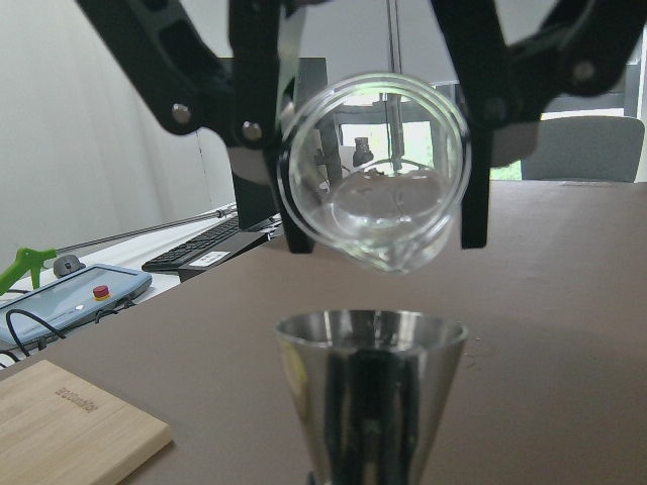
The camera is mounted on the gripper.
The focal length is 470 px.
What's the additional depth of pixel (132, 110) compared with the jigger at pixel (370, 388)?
approx. 234.4 cm
